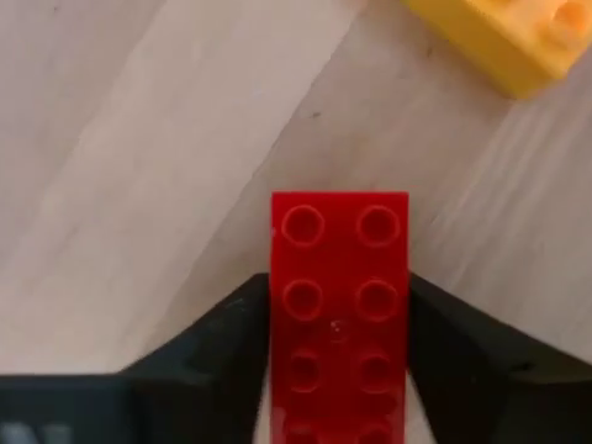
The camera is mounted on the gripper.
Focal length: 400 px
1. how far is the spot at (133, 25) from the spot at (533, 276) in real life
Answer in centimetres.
~12.4 centimeters
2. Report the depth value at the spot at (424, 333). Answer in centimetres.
~8.4 centimeters
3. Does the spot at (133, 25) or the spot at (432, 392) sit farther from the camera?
the spot at (133, 25)
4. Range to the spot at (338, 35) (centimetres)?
~10.3 centimeters
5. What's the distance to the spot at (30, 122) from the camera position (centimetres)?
~10.7 centimeters
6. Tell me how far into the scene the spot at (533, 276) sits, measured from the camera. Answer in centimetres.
~10.4 centimeters
